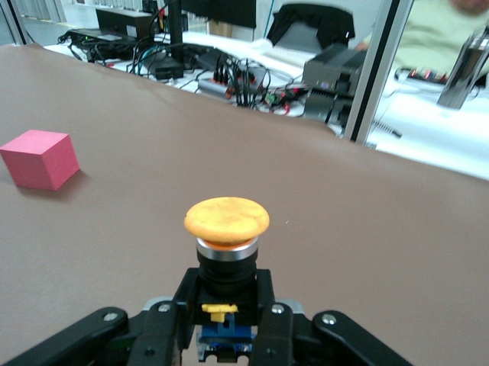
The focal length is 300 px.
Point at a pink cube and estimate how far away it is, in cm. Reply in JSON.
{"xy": [40, 158], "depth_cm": 37.1}
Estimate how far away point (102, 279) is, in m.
0.298
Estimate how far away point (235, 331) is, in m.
0.138
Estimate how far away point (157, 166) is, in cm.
46.8
